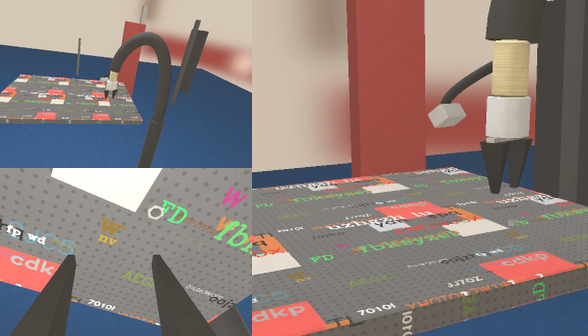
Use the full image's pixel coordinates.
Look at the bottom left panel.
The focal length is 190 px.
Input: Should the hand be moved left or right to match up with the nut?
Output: right
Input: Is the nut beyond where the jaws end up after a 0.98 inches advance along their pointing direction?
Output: yes
